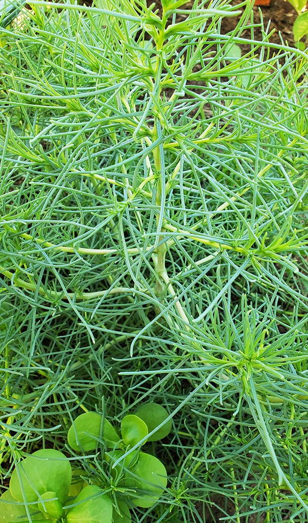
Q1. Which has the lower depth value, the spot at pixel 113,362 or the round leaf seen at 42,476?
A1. the round leaf seen at 42,476

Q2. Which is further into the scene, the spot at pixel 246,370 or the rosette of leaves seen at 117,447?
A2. the rosette of leaves seen at 117,447

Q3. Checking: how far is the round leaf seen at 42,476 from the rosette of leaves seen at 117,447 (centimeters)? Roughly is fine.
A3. 4 cm

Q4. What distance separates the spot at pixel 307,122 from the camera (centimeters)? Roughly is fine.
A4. 31 cm

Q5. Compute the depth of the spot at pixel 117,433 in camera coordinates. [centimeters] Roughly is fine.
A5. 32 cm

